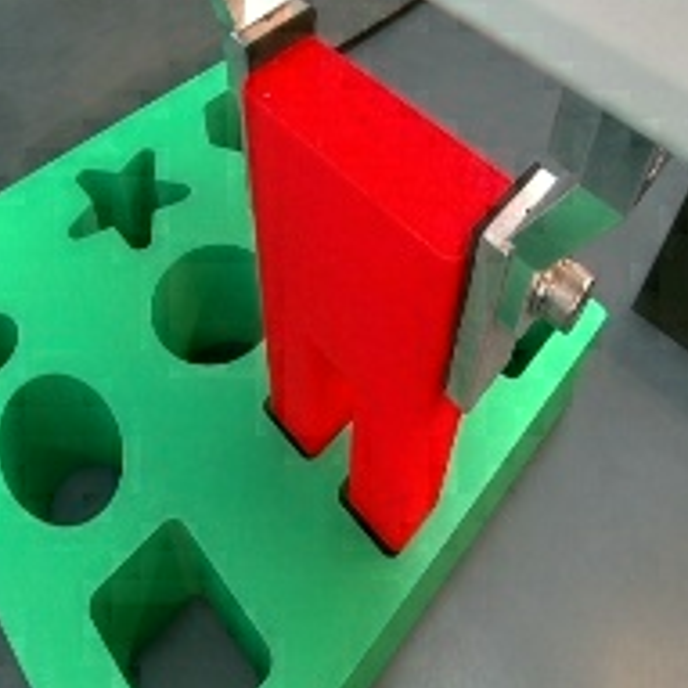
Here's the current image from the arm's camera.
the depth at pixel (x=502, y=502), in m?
0.251 meters

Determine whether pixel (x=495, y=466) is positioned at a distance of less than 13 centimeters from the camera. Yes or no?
No

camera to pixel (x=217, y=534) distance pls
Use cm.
18.4 centimeters

